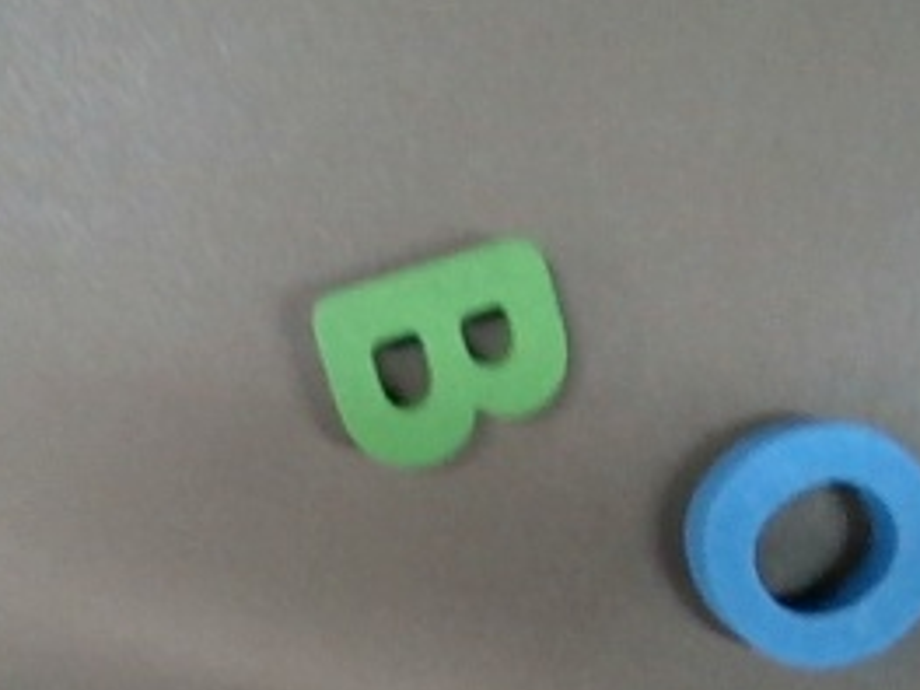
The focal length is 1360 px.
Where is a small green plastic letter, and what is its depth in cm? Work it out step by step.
Position in the image: (501, 278)
Edges: (335, 393), (562, 322)
Apparent span = √((562 - 335)² + (393 - 322)²) = 238 px
Actual span ≈ 3.1 cm
Distance = focal length × actual span / apparent span = 1360 × 3.1 / 238 = 17.7 cm
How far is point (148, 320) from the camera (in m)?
0.183
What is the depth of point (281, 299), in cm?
18.2
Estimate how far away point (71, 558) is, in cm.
19.0
